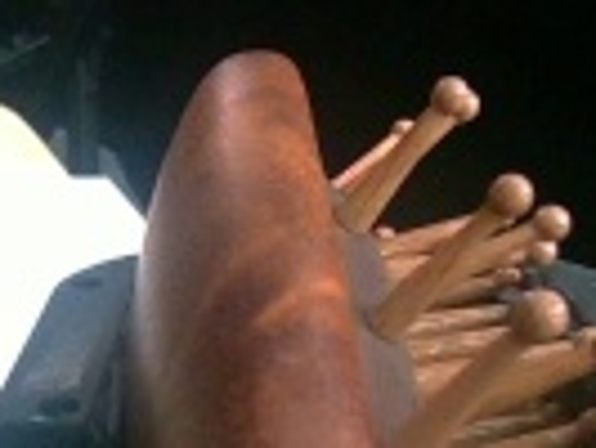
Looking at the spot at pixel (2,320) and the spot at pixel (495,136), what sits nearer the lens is the spot at pixel (2,320).
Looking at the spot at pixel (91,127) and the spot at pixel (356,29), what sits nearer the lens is the spot at pixel (356,29).
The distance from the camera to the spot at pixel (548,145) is 1.146 m.
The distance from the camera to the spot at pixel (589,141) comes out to 1.122 m.
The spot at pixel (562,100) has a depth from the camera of 1.140 m.
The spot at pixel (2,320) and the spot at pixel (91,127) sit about 1.116 m from each other.
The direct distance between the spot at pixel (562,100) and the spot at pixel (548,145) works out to 0.052 m.
